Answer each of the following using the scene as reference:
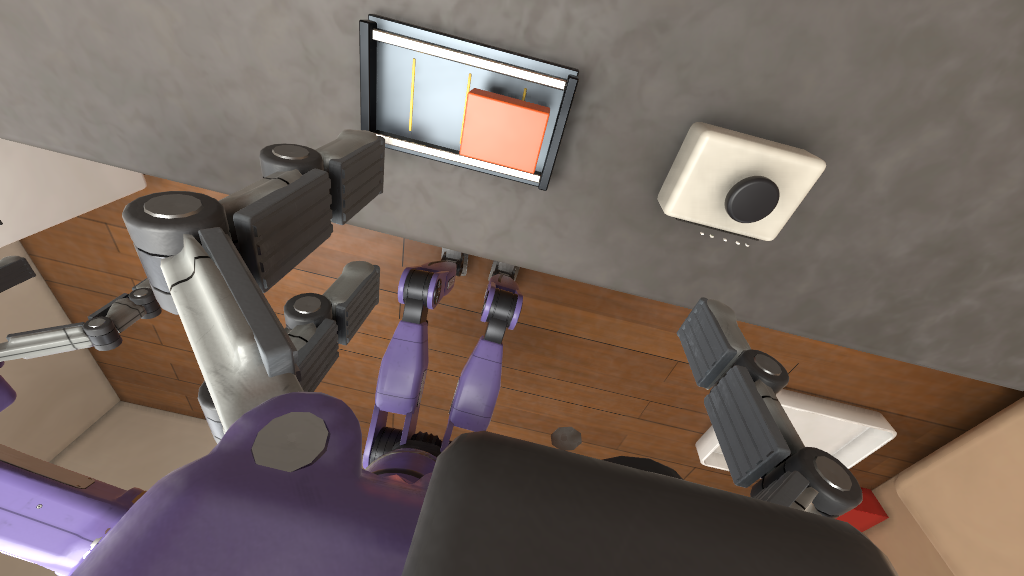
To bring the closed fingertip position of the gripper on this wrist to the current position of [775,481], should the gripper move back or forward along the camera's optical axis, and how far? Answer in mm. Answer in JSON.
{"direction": "back", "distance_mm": 56}

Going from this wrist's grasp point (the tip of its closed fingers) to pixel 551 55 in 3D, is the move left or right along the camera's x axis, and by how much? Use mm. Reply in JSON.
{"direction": "right", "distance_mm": 31}

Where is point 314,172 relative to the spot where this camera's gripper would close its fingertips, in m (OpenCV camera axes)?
(-0.061, -0.024, -0.056)

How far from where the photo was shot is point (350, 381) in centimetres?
193.2

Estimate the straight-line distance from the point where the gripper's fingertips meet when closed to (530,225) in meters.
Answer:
0.36

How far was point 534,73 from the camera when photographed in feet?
1.25

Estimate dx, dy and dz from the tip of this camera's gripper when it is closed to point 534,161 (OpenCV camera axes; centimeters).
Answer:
(1.2, -12.3, 23.2)

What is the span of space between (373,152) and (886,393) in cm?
223.7

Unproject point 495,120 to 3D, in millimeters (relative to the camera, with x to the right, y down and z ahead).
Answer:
(-16, -162, 367)

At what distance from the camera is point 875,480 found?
193.8 cm

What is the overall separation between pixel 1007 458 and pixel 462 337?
2.05m

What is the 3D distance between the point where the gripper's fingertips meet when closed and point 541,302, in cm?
136.2

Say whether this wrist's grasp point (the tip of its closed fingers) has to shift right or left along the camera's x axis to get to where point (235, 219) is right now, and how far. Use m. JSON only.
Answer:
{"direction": "left", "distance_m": 0.066}

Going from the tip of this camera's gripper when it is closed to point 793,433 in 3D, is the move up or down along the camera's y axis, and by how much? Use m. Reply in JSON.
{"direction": "down", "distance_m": 0.046}

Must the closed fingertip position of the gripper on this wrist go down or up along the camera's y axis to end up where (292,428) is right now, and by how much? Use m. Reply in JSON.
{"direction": "down", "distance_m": 0.022}

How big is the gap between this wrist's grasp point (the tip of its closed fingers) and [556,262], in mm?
389

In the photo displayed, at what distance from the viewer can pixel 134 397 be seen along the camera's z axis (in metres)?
2.24

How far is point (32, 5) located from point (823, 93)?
2.809 ft

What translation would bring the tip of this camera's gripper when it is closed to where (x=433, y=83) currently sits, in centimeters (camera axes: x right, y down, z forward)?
(-9.5, -21.4, 25.5)

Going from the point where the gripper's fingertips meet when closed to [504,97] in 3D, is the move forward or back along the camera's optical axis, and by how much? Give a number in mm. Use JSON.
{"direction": "forward", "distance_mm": 218}
